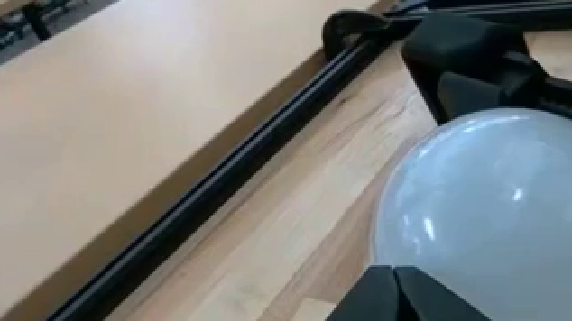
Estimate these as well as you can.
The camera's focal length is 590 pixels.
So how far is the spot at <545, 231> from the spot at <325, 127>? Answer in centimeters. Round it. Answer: 37cm
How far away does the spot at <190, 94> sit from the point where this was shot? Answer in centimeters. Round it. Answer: 63cm
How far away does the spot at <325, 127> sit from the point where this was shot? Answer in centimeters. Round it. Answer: 48cm
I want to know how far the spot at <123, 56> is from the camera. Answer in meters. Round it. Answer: 0.85m
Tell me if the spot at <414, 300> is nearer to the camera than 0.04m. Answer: No
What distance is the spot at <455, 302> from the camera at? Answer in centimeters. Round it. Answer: 8cm
